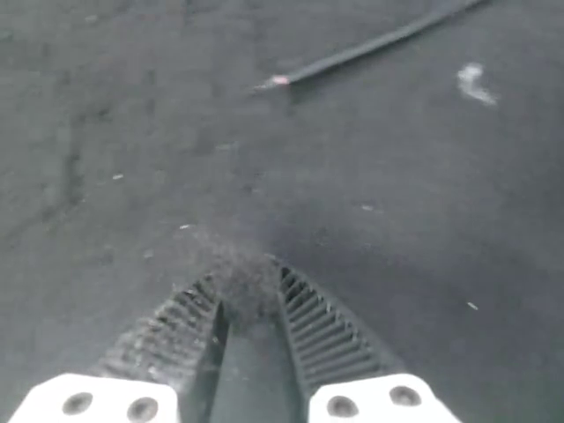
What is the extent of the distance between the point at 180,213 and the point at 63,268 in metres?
0.043

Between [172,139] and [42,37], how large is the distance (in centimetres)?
6.0

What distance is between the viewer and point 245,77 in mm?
137

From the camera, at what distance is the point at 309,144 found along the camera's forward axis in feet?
0.442

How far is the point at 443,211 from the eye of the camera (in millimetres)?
131

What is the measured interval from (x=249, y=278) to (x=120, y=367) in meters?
0.051

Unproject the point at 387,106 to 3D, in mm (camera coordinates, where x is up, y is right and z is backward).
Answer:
(33, 37, -134)

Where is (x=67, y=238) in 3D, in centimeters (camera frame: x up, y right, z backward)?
(-1.1, -7.1, -13.6)

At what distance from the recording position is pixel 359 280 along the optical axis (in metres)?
0.131

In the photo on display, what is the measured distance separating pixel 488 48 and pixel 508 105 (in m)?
0.020

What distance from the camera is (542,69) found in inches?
5.26

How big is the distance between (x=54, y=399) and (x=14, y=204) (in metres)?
0.089

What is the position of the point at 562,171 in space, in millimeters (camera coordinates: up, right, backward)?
(11, 93, -131)

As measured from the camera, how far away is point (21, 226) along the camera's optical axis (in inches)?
5.41

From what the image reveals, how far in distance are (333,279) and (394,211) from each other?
3.0cm

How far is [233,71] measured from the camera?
13.8 cm

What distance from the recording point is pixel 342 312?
10.2 cm

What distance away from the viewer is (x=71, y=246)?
13.6 cm
